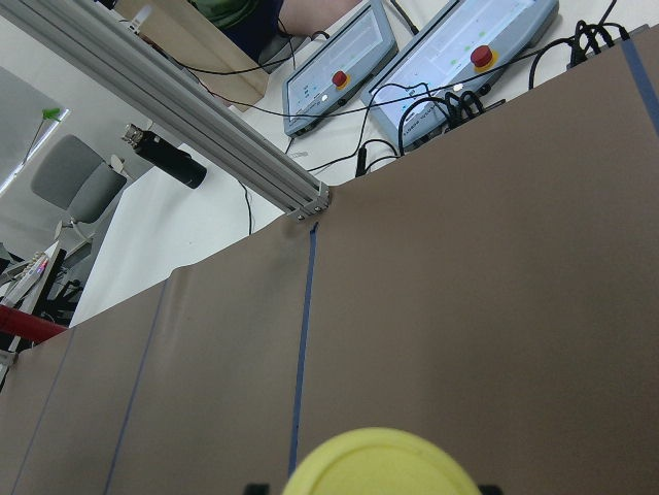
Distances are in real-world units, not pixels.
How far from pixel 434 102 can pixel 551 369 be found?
424mm

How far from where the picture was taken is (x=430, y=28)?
32.31 inches

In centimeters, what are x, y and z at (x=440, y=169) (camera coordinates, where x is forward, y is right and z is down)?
(54.2, 12.4, -8.7)

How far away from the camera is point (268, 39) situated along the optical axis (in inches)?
59.14

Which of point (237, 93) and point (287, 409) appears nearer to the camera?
point (287, 409)

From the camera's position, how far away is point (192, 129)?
1.781 ft

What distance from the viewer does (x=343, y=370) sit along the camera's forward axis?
0.502 m

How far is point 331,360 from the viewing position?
521 millimetres

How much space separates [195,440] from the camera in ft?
2.032

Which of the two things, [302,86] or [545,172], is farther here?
[302,86]

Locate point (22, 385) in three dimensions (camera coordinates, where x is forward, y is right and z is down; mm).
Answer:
(1212, -789, 356)

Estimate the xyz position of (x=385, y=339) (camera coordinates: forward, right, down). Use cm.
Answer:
(48.3, 5.6, 9.5)

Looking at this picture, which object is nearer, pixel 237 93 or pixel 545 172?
pixel 545 172

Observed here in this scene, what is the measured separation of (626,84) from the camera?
430 millimetres

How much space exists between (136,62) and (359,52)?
587mm

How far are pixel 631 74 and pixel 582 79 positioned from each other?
4.5 cm

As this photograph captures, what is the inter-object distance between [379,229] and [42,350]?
3.546 ft

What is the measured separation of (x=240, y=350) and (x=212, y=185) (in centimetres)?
69.7

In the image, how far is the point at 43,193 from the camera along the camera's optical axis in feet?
9.366

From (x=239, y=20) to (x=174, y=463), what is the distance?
4.231 ft

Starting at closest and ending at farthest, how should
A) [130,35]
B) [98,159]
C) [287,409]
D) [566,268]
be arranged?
[566,268], [130,35], [287,409], [98,159]

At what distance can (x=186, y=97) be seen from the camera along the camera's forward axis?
511mm

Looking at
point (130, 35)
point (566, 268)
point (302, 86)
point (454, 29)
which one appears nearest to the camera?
point (566, 268)
